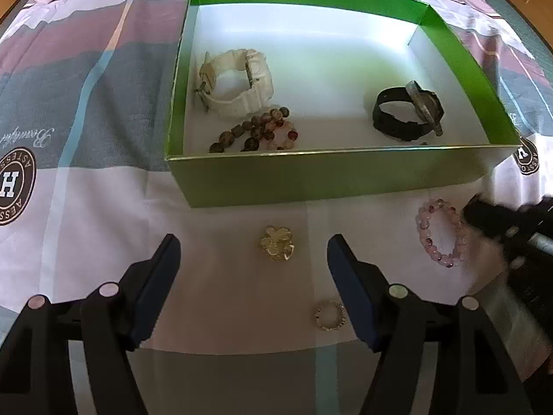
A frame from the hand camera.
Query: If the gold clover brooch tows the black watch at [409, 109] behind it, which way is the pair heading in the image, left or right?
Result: left
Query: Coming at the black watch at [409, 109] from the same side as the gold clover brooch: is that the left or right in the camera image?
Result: left
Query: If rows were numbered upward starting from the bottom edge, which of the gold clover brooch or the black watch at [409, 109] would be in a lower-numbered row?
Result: the gold clover brooch
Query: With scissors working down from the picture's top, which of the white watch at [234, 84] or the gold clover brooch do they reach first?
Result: the white watch
